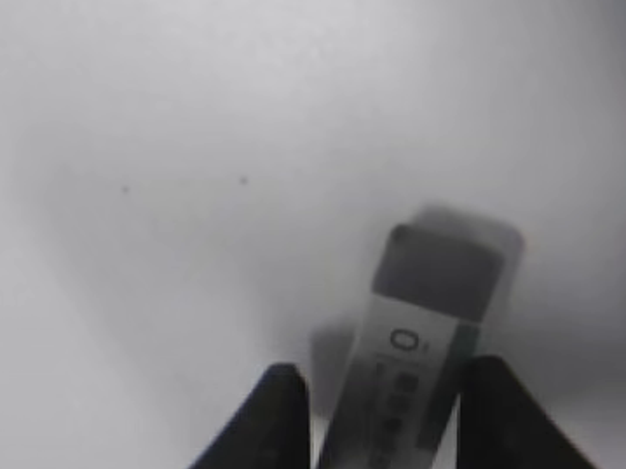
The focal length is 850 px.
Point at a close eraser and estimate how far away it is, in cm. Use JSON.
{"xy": [403, 405], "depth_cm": 11.5}
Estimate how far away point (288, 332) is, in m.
0.127
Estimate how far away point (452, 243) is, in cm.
11.3
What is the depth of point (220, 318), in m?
0.127
